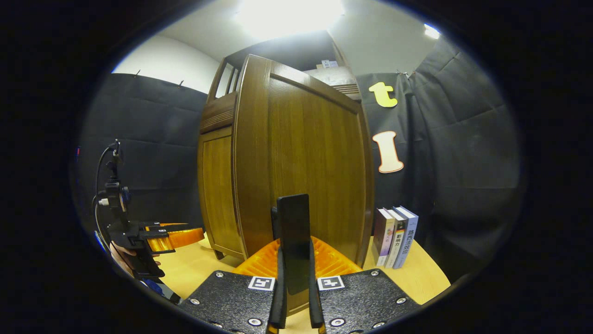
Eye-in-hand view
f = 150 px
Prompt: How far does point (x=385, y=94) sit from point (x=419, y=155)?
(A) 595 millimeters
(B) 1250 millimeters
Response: (A)

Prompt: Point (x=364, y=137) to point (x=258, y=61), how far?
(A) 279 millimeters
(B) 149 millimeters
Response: (A)

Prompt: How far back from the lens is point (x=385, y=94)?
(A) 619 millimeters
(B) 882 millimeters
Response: (B)

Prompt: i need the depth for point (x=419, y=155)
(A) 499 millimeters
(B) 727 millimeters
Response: (B)

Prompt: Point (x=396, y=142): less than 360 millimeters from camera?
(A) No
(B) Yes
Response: (A)

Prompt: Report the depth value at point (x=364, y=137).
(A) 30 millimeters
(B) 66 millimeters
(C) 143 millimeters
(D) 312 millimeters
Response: (D)

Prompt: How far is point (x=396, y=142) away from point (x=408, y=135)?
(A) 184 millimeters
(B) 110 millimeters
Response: (B)

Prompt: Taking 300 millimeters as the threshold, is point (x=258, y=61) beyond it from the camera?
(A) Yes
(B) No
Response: (B)

